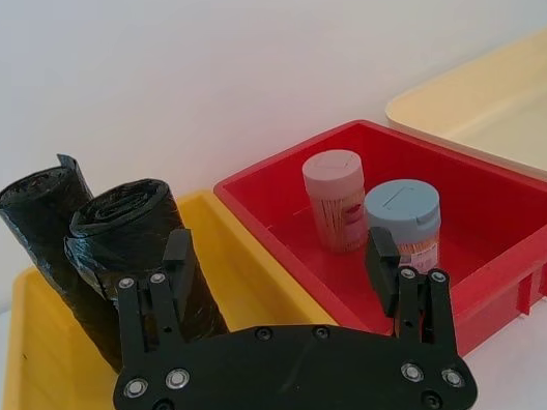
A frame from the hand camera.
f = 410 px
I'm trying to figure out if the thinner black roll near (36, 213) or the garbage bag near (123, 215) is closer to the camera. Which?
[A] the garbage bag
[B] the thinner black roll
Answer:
A
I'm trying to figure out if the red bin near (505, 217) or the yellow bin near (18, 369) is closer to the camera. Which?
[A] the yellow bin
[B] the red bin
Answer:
A
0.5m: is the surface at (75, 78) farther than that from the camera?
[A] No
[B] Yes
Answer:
A
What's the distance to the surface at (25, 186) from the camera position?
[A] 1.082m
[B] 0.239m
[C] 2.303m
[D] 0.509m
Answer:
B
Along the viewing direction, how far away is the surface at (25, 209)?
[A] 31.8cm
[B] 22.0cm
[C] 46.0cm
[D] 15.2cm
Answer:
B
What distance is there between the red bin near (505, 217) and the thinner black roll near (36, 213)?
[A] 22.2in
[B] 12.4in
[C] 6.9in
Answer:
B
